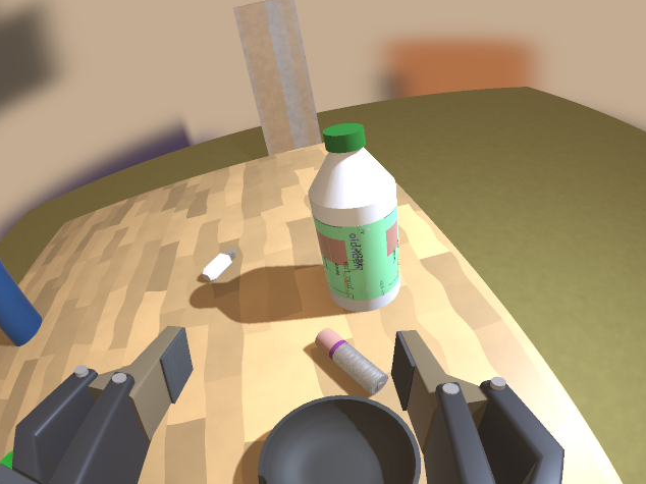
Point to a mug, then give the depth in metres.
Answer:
[14,309], 0.295 metres

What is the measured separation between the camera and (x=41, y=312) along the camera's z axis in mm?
362

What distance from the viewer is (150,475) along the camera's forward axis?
0.587 feet

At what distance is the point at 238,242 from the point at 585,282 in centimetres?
154.9

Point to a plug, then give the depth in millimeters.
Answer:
[219, 265], 362 millimeters

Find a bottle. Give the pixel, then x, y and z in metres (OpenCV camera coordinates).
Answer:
(356, 222), at (0.024, -0.014, 0.233)

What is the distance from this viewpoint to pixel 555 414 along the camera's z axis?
0.168 m

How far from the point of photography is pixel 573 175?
195.2 centimetres

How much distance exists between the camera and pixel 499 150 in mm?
2460

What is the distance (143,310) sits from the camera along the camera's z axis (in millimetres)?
336

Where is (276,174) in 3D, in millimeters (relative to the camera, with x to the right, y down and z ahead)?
(-84, -121, 580)

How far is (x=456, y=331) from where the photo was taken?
25.0 centimetres

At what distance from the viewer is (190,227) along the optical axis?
47.7cm

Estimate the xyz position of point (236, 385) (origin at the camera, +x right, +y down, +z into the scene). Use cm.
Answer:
(-7.0, 11.7, 24.3)

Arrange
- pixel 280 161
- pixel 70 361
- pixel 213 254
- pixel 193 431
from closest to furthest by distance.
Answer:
pixel 193 431 → pixel 70 361 → pixel 213 254 → pixel 280 161

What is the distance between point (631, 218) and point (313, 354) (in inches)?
91.13

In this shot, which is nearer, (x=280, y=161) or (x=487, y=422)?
(x=487, y=422)

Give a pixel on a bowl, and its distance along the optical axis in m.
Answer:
[340, 446], 0.187 m

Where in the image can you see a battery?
(352, 361)

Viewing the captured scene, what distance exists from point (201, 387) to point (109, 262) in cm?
31.6

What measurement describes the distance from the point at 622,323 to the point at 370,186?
1.483 metres

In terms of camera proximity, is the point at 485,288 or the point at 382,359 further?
the point at 485,288
